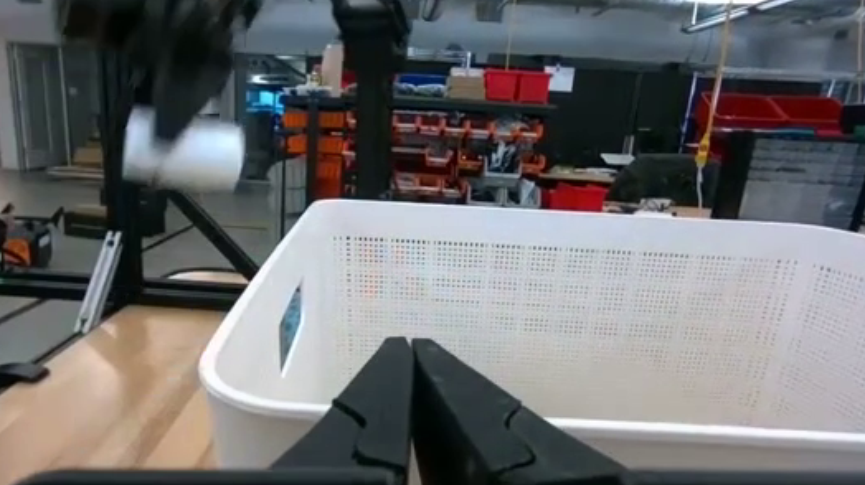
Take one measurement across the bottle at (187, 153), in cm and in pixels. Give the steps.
True size ≈ 7.4 cm
Opposite edges: (125, 142), (243, 163)
Size in pixels = √((243 - 125)² + (163 - 142)²) = 120 px
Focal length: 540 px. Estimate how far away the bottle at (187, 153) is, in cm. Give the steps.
Distance = focal length × true size / size in pixels = 540 × 7.4 / 120 = 33.3 cm
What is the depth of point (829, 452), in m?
0.11
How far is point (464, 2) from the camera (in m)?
4.09
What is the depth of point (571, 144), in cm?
358.9
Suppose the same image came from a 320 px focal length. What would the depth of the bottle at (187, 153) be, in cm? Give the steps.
Distance = focal length × true size / size in pixels = 320 × 7.4 / 120 = 19.7 cm
